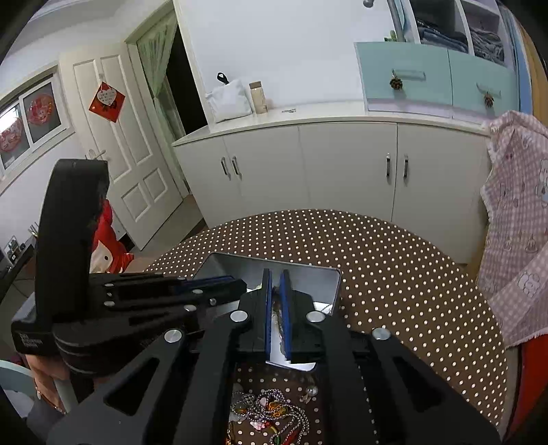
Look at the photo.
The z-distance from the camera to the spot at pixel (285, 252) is 29.8cm.
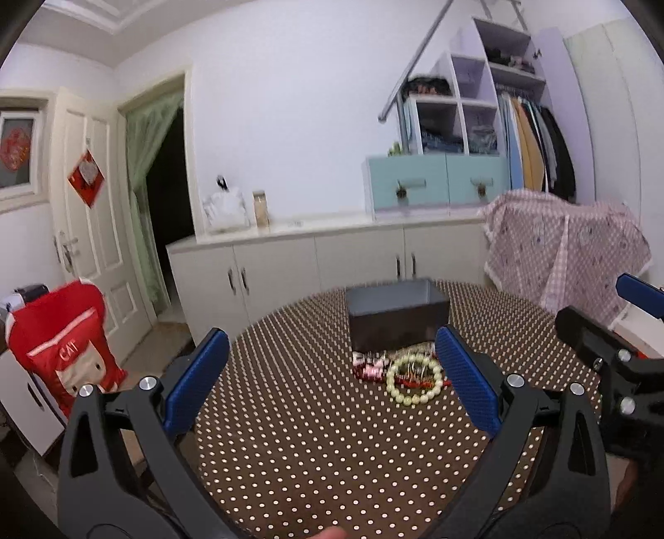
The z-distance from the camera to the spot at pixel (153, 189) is 188.6cm.
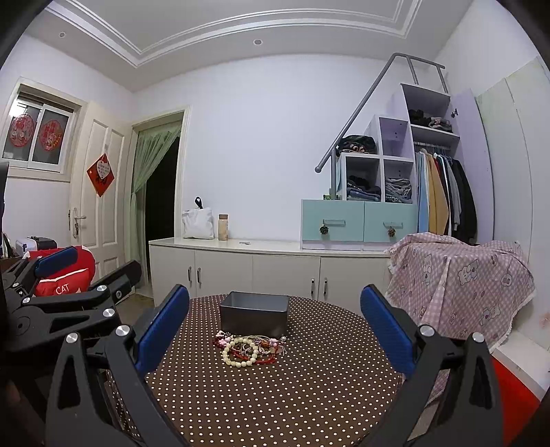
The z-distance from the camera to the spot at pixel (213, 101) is 172.5cm.
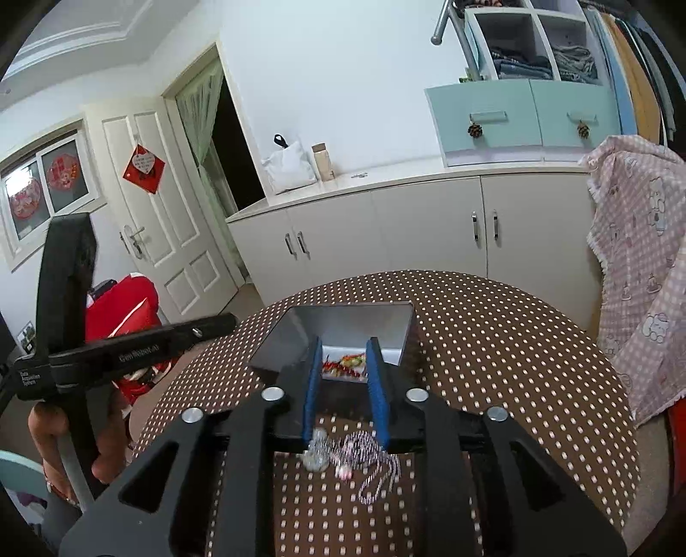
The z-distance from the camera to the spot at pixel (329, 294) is 43.2cm.
